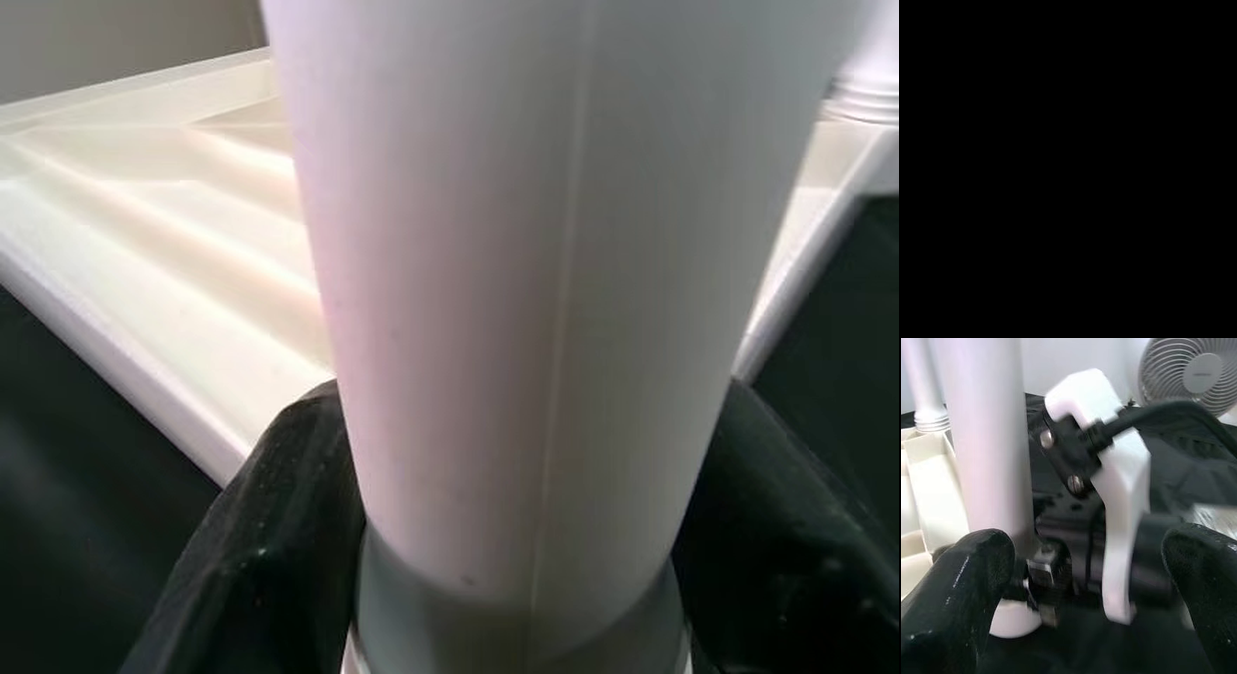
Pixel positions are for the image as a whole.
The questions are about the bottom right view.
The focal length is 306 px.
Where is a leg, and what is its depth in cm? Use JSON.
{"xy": [982, 436], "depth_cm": 12.1}
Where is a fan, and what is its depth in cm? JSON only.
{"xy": [1202, 371], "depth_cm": 49.9}
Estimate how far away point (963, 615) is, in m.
0.062
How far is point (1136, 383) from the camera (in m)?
0.527
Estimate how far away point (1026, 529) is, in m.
0.144
